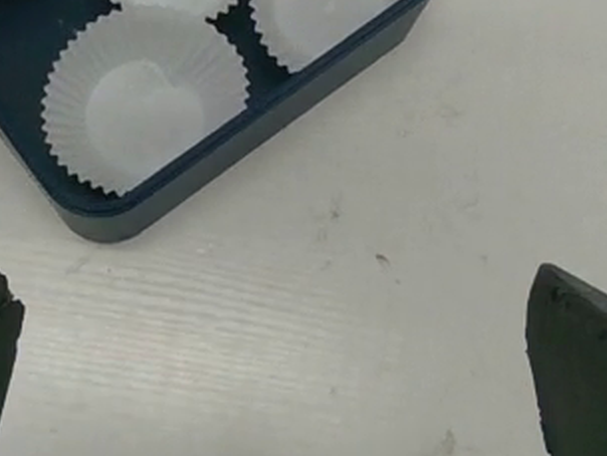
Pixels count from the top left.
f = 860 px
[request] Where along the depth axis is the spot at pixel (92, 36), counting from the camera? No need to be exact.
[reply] around 34cm
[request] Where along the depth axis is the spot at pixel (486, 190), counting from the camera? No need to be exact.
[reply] around 38cm
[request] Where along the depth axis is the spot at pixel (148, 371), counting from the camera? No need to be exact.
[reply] around 34cm
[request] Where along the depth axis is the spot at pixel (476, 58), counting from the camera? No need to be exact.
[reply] around 39cm
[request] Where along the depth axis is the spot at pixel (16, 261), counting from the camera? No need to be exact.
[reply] around 35cm
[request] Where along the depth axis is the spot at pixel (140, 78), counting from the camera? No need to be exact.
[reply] around 36cm
